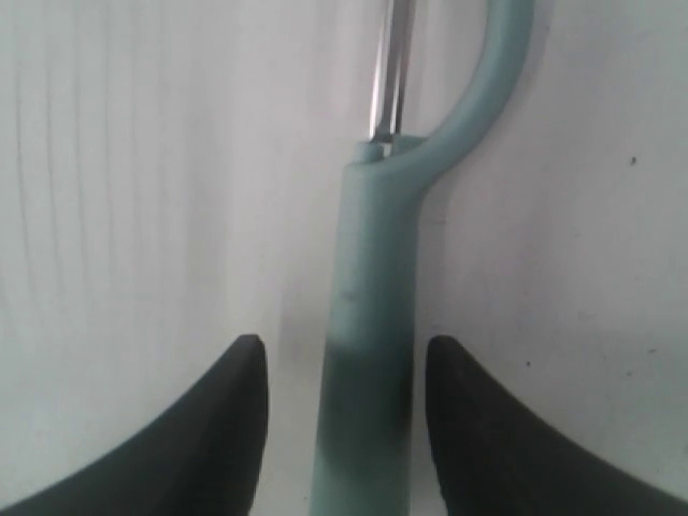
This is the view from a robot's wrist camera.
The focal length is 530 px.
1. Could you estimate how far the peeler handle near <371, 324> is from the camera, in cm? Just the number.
11
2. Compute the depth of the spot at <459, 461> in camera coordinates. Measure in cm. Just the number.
9
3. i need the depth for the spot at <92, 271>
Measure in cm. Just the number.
13
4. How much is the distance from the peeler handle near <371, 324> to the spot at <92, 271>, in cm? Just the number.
7
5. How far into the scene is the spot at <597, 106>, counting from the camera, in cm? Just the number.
11
